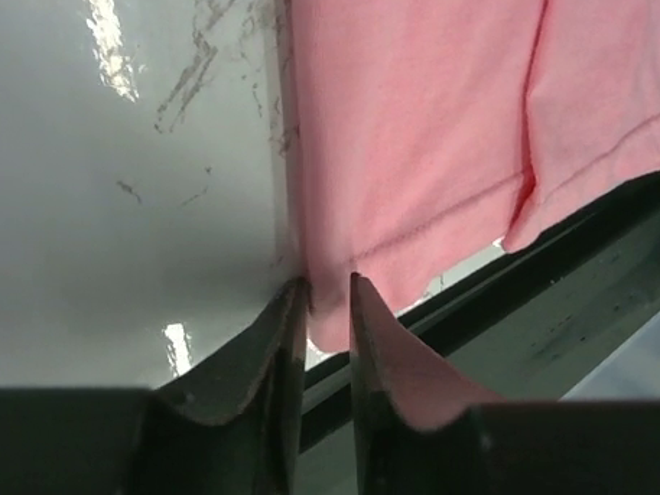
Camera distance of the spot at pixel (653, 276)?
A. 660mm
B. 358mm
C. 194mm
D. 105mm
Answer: B
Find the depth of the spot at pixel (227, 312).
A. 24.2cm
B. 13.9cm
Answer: B
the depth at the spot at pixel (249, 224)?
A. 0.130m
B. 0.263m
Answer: A
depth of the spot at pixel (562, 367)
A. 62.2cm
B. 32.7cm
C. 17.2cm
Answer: B
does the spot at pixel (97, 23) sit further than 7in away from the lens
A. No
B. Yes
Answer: A
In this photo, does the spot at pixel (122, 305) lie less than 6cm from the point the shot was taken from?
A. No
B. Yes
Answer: A
